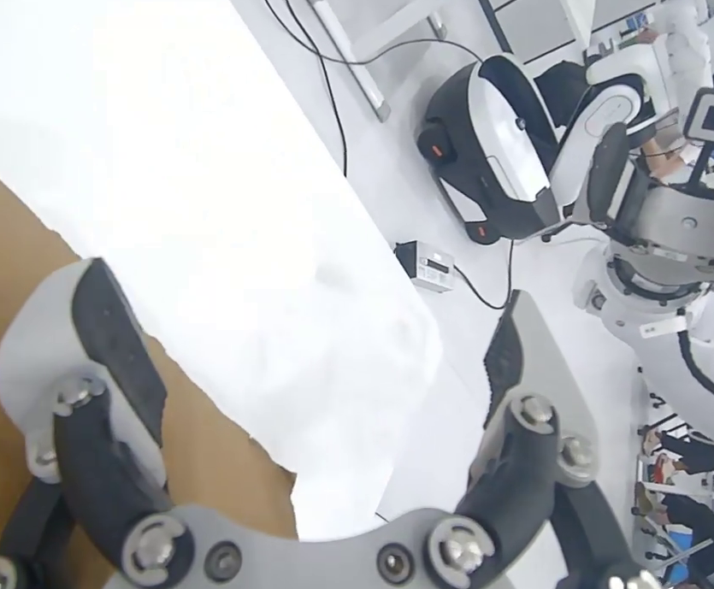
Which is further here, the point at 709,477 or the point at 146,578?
the point at 709,477

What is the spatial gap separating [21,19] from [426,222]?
148.3 cm

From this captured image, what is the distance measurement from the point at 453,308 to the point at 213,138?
4.956 ft

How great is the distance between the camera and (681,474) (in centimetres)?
349.6

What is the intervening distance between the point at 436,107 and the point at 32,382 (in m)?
1.70

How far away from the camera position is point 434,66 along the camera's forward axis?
176.3 cm

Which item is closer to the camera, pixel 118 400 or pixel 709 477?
pixel 118 400

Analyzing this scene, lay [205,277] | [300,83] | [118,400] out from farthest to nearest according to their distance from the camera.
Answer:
[300,83], [205,277], [118,400]

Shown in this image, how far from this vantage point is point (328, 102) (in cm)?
127.2

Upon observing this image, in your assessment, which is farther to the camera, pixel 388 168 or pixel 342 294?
pixel 388 168

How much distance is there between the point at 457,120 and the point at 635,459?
339.7 centimetres

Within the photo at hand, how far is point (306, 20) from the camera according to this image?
1230mm

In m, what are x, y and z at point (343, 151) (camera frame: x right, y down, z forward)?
(-0.042, -0.460, 1.298)

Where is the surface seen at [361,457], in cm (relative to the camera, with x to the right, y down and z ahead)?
(0.4, 15.3, 39.0)

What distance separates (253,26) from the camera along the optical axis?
107.6 cm

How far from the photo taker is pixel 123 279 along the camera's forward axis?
0.24 meters

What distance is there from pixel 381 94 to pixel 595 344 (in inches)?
92.34

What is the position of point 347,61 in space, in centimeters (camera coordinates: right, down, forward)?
(-2.9, -78.4, 133.0)

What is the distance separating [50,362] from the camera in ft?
0.23

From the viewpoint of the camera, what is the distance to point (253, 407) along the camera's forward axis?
1.002ft

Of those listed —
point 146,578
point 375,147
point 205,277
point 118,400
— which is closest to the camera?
point 146,578

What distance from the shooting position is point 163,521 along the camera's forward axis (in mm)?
57

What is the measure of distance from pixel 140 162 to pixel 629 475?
13.456 ft
